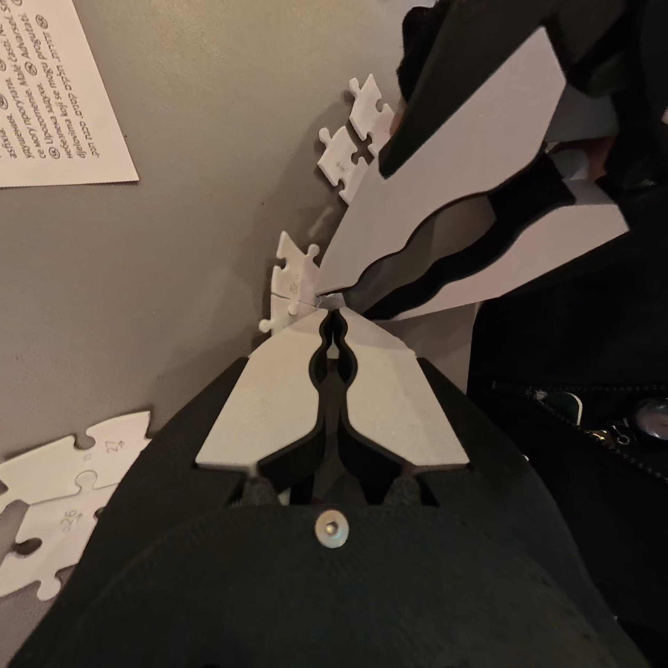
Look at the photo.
Prompt: quick q: the spot at pixel 71,408 farther from cam than the spot at pixel 531,381? Reply YES or NO.
Response: NO

Prompt: Depth to the spot at pixel 5,268, please.
Response: 83 millimetres

Prompt: distance camera the spot at pixel 68,398
Response: 94 millimetres

Prompt: Say the depth of the spot at pixel 150,419.
Response: 109 millimetres

Prompt: How far is the spot at pixel 69,391 from me, looking through this camera?
Response: 94 millimetres

Prompt: How distant is the spot at pixel 531,381 from the spot at pixel 150,419?
Response: 253 millimetres

Prompt: Range to the spot at pixel 81,510?
Response: 98 millimetres

